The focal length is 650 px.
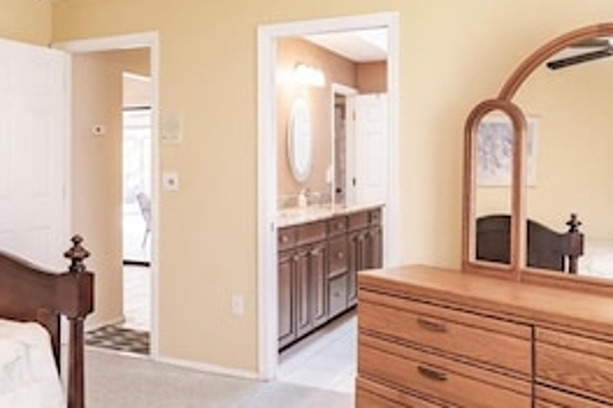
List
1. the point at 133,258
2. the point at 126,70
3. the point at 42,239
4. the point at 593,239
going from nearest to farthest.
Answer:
the point at 593,239 → the point at 42,239 → the point at 126,70 → the point at 133,258

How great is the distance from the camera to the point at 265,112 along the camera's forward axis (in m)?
3.86

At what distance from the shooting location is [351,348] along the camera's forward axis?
465cm

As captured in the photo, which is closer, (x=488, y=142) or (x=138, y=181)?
(x=488, y=142)

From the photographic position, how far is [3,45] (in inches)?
152

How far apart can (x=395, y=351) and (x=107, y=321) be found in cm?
290

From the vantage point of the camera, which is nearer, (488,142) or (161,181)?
(488,142)

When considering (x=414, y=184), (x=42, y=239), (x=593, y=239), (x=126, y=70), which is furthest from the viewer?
(x=126, y=70)

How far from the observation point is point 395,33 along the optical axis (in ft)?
11.5

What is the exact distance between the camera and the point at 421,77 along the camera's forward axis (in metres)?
3.48

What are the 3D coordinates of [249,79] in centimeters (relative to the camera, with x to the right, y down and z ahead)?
(-36, -75, 386)

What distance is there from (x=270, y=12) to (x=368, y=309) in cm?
183

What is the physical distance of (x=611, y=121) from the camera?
284 cm

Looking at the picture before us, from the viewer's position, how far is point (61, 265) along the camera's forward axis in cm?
442

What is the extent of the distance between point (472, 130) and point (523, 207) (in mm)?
428

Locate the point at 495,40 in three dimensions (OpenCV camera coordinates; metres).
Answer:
(0.92, -0.82, 3.31)

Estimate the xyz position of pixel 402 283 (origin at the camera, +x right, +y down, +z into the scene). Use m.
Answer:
(0.40, 0.34, 2.89)

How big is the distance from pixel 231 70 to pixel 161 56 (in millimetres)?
520

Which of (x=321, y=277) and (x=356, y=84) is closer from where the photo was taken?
(x=321, y=277)

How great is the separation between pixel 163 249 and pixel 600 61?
8.75ft

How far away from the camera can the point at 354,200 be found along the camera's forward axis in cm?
657

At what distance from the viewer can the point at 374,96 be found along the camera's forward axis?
266 inches

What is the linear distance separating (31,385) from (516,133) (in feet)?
7.38
